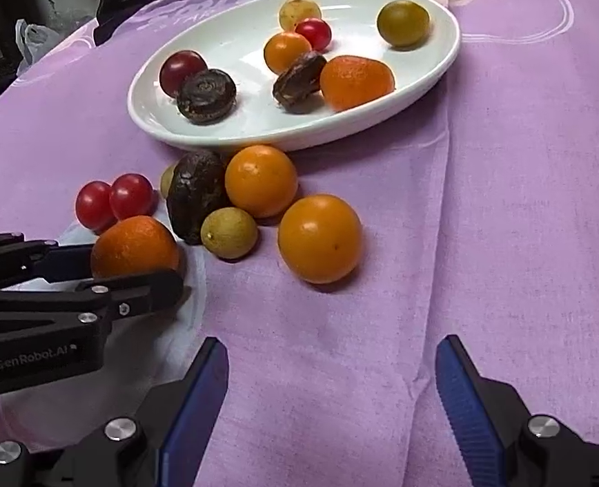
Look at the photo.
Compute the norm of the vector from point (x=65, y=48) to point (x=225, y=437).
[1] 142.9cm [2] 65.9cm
2

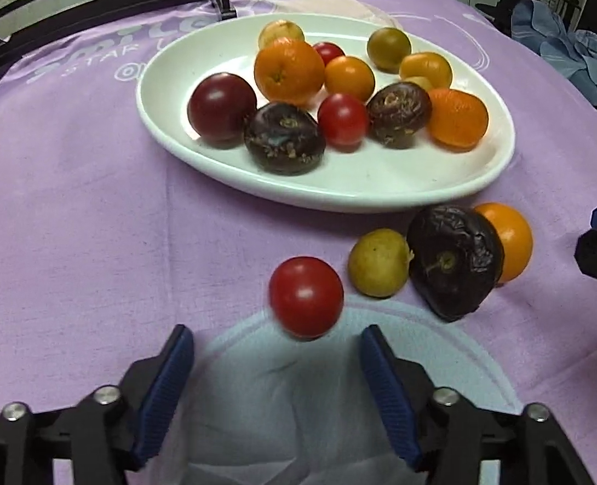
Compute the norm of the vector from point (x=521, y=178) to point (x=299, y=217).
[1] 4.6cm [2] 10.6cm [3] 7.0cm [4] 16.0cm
4

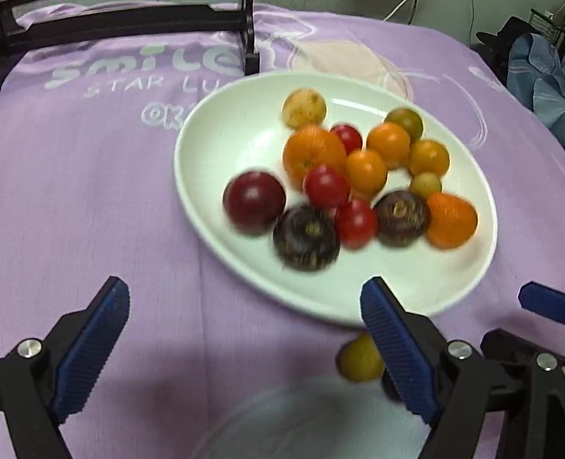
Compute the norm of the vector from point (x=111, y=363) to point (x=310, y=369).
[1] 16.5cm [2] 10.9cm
2

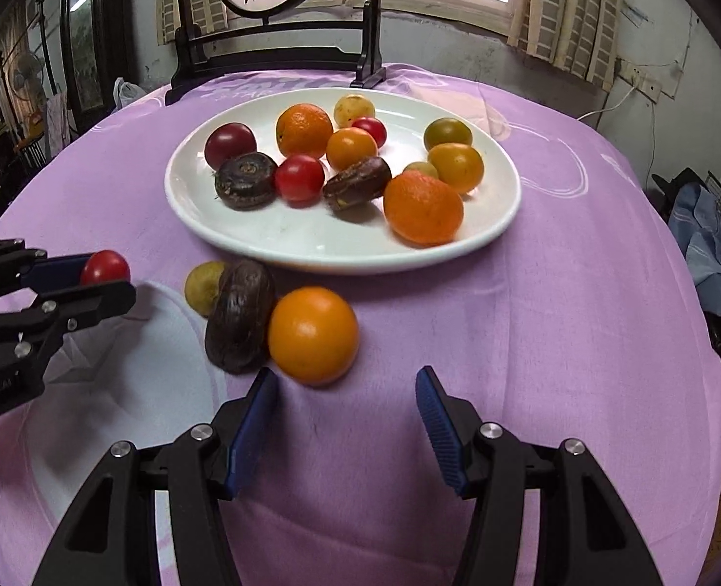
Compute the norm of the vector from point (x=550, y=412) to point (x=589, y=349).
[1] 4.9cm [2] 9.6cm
1

